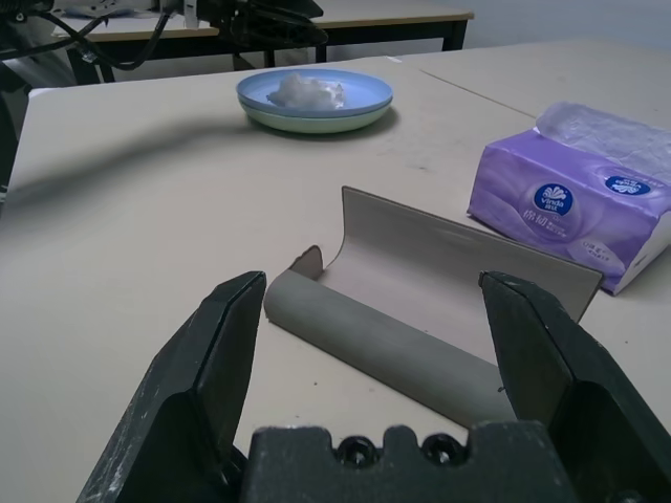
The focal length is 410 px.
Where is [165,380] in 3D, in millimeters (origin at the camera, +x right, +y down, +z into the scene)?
(-31, 24, 78)

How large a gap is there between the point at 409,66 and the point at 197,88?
394 millimetres

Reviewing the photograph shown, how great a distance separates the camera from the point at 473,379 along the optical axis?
0.599 ft

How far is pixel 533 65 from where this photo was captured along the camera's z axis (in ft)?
2.638

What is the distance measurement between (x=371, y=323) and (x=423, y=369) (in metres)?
0.034

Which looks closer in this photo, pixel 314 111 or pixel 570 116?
pixel 570 116

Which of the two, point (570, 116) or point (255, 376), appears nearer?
point (255, 376)

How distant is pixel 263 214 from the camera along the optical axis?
1.120ft

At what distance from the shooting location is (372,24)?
124.3cm

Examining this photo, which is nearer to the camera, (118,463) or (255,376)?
(118,463)

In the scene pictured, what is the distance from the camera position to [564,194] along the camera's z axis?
0.883 ft

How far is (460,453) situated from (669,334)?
259mm

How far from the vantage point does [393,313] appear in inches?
9.94

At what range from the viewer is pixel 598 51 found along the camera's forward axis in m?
0.938

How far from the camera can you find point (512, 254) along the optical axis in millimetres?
222

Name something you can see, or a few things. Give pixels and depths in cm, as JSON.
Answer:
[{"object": "case", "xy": [420, 289], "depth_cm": 26.8}, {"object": "pale green plate", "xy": [316, 121], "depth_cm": 44.8}]

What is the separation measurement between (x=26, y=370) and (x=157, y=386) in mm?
189

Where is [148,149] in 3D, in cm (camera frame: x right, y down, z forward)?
(-19.3, -10.9, 43.9)
